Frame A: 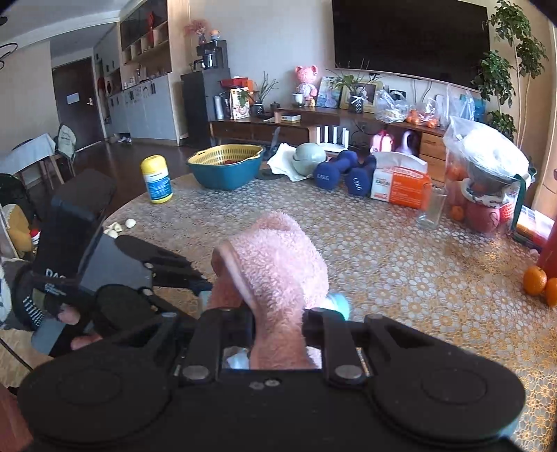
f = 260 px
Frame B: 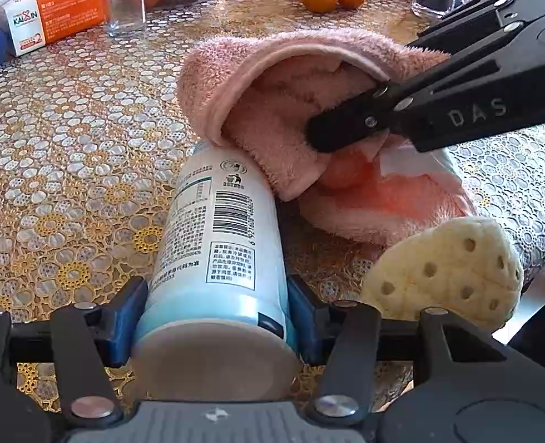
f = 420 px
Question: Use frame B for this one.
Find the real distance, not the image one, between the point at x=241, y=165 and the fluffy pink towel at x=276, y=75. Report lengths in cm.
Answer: 4.2 centimetres

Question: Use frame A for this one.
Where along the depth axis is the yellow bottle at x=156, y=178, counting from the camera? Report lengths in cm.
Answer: 54.4 centimetres

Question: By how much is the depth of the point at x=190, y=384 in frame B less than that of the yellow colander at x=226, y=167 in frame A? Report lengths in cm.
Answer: 43.2 centimetres

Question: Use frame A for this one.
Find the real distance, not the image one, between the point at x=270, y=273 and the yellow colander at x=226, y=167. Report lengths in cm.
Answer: 47.8 centimetres

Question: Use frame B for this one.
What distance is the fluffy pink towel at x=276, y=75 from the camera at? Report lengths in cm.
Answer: 17.2 centimetres

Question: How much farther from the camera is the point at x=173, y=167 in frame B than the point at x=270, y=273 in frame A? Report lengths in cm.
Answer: 16.0 centimetres

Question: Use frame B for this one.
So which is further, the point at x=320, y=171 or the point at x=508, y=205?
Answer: the point at x=508, y=205

